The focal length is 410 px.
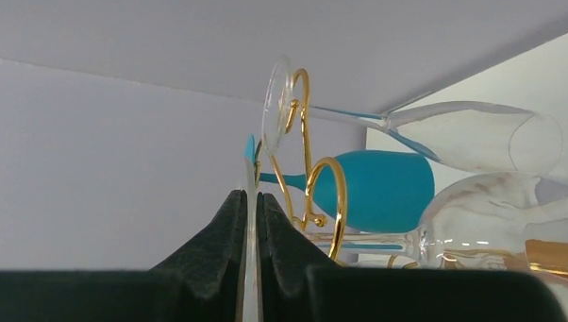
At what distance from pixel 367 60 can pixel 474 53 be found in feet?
0.479

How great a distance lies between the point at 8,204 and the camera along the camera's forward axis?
690 mm

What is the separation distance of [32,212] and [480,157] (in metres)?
0.718

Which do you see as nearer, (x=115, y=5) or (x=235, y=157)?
(x=115, y=5)

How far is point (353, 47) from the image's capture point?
59.1 cm

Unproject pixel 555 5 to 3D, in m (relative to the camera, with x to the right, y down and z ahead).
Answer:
(0.296, -0.170, 0.455)

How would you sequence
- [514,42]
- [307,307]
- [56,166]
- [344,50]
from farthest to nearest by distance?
[56,166] → [344,50] → [514,42] → [307,307]

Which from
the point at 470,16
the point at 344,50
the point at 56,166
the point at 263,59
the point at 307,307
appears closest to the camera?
the point at 307,307

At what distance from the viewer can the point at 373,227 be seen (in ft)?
1.256

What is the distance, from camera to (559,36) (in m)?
0.498

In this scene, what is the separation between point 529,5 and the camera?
1.510 feet

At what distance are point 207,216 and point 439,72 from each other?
0.484m

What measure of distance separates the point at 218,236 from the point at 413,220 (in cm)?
31.4

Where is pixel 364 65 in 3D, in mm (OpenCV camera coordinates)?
(125, -149, 645)

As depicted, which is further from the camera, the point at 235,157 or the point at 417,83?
the point at 235,157

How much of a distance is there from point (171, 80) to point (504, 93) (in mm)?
555

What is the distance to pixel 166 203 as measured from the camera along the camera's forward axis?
30.40 inches

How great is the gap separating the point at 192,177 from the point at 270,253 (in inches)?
28.64

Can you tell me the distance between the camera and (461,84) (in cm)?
63.7

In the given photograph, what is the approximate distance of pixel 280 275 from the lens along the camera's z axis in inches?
2.86

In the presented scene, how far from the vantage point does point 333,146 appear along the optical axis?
89.5cm

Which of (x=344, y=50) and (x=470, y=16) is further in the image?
(x=344, y=50)

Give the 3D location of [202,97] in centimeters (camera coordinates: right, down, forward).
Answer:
(-16.6, -12.8, 81.9)
